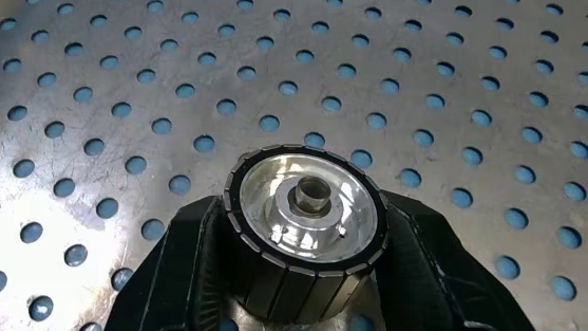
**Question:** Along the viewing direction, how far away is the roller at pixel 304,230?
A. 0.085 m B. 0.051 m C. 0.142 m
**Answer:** A.

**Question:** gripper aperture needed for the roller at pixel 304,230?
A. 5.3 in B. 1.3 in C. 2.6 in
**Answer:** B.

